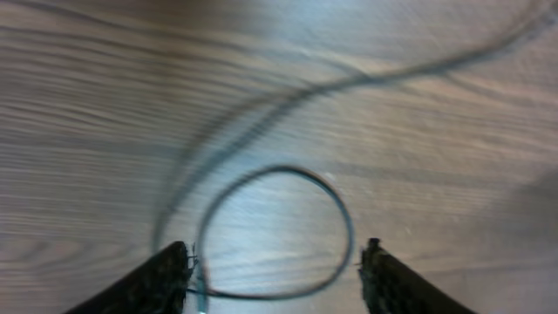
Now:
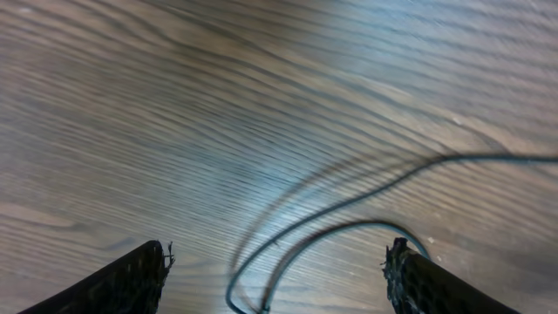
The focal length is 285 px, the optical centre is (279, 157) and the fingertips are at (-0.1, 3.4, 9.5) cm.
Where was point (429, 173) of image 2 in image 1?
[302, 111]
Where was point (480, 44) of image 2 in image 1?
out of view
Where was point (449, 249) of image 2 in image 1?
[348, 180]
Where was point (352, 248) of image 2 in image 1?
[261, 200]
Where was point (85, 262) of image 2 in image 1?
[6, 278]
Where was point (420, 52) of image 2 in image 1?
out of view
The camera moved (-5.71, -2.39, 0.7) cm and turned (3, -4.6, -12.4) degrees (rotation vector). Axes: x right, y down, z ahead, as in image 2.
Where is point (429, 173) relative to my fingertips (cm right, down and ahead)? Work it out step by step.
Same point in image 1: (302, 111)
Lens distortion: small
With the camera's turn undone = (302, 111) rotated by (-3, 4.6, 12.4) degrees = (333, 134)
Shift in x = 333 − 429 = -96 px
Pixels from centre = 333 − 279 = 54 px
Depth = (focal length × move right − pixels from centre × move ahead) / shift = (285 × (-5.71) − 54 × 0.7) / (-96) = (-1627.35 − 37.8) / (-96) = -1665.15 / (-96) = 17.3 cm
Right of the camera = (x − centre x) × depth / focal length = (429 − 279) × 17.3 / 285 = 9.1 cm
Down from the camera = (y − centre y) × depth / focal length = (173 − 157) × 17.3 / 285 = 1.0 cm
From the fingertips = (right, down, depth) − fingertips = (9.1, 1.0, 17.3) − (-0.1, 3.4, 9.5) = (9.2, -2.4, 7.8) cm
If I closed now, would that point be between the fingertips? no
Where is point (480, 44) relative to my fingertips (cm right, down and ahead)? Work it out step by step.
Same point in image 1: out of view, so can't triangulate
Depth ≈ 13.6 cm
Right of the camera ≈ 9.7 cm
Down from the camera ≈ -5.5 cm
From the fingertips = (right, down, depth) − fingertips = (9.7, -5.5, 13.6) − (-0.1, 3.4, 9.5) = (9.8, -8.9, 4.1) cm
If I closed now, would that point be between the fingertips? no
